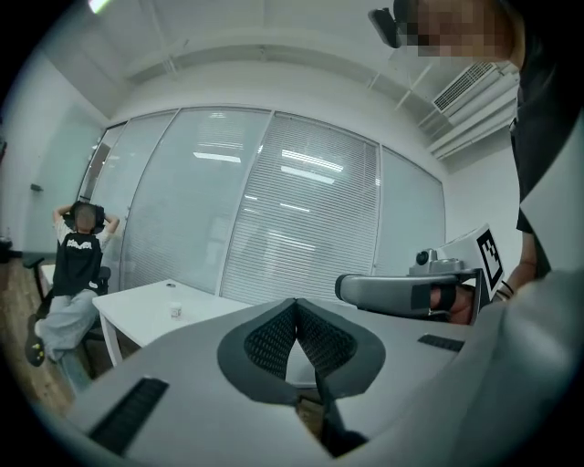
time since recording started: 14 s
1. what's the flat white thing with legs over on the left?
that's a white table.
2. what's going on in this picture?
it's a fisheye view from a gripper in an office-like room, with one person sitting back in a chair on the left and another standing close by on the right.
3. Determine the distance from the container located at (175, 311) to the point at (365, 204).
About 133.2 centimetres
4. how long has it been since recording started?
it's been 14 seconds.
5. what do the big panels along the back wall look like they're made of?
they look like they're made of glass.
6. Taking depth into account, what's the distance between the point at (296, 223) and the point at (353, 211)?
About 45.3 centimetres
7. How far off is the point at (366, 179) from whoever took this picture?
About 104.0 centimetres
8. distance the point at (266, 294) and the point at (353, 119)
About 179.2 centimetres
